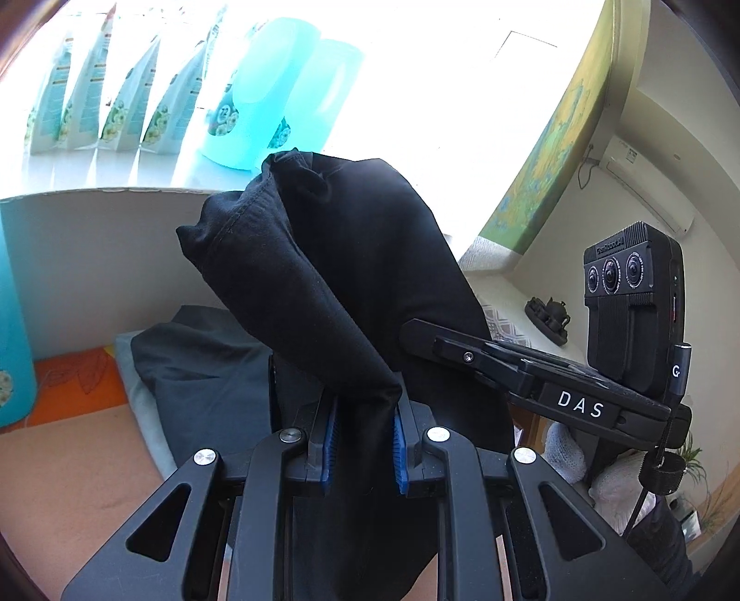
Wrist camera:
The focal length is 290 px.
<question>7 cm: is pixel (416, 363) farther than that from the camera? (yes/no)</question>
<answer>yes</answer>
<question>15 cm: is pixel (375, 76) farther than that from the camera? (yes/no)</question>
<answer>yes</answer>
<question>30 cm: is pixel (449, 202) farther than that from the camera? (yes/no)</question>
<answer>yes</answer>
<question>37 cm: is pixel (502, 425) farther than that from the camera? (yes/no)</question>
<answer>no</answer>
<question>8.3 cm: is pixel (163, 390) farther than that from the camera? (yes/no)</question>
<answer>yes</answer>
